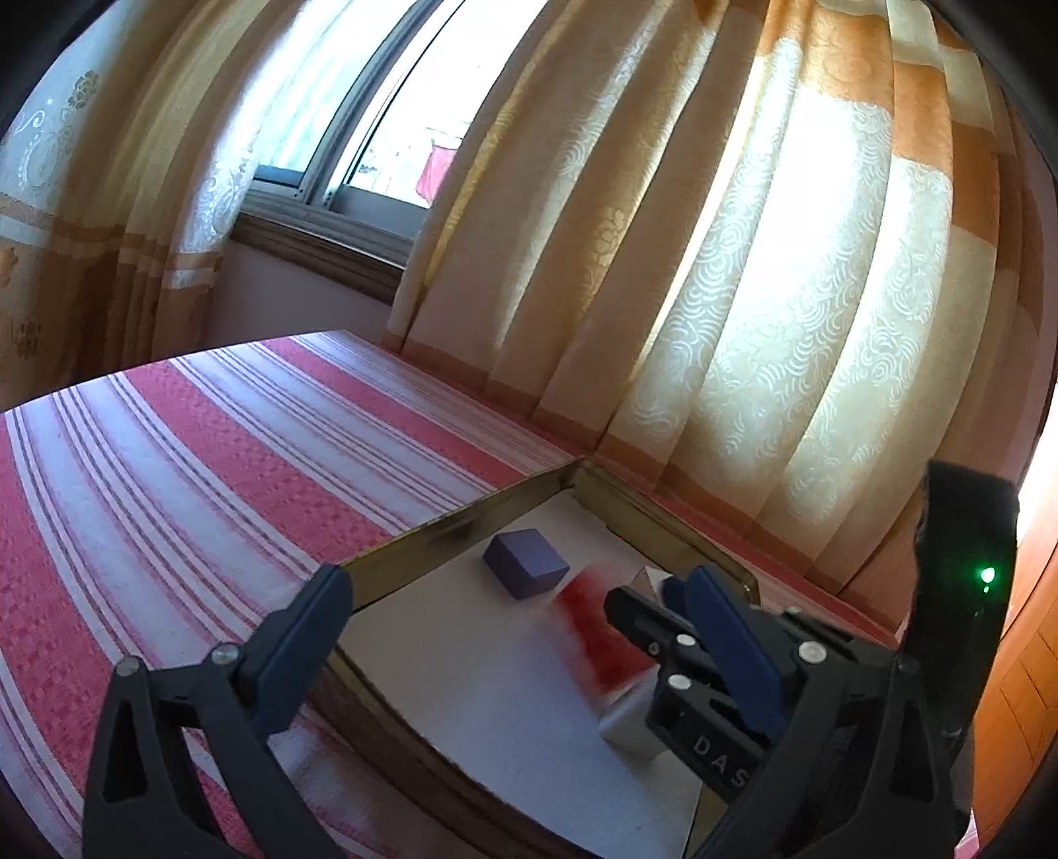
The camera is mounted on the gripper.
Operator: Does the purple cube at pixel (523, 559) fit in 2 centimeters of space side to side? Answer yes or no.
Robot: no
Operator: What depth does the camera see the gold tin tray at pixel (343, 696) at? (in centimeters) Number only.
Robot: 10
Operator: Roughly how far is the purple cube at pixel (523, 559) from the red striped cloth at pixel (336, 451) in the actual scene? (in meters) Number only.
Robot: 0.16
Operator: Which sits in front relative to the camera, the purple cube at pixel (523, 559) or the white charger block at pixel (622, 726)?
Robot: white charger block
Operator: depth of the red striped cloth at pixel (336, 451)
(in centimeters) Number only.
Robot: 28
